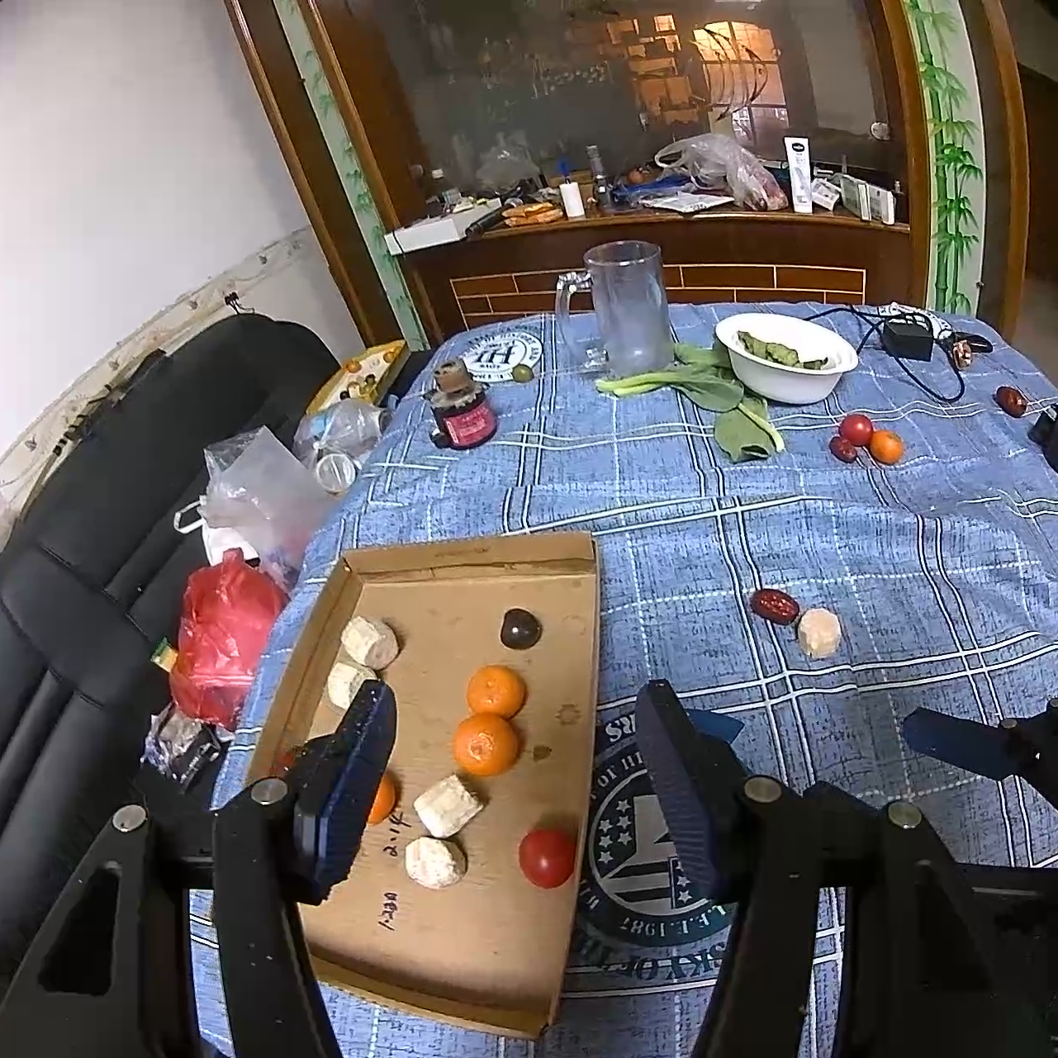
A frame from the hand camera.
Would cropping away the right half of the photo leave the dark red date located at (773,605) in it? Answer: No
Would the dark red date be on the right or left hand side of a person looking over the camera's shoulder? Answer: Right
